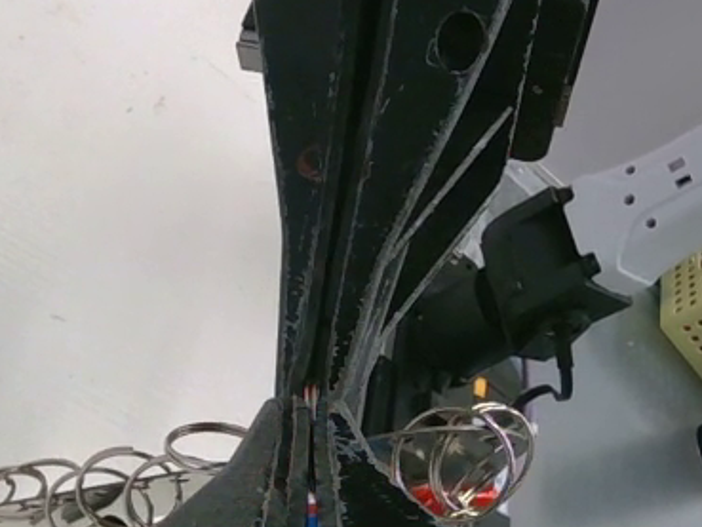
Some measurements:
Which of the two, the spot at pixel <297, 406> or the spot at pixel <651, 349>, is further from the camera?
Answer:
The spot at pixel <651, 349>.
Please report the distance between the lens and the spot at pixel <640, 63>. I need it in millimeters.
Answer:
727 mm.
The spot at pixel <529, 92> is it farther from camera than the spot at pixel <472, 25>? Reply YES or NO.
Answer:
YES.
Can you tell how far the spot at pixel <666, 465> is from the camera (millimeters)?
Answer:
757 mm.
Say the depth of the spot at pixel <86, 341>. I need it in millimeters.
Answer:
405 mm.
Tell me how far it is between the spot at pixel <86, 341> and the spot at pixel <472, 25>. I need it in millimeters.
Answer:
315 mm.
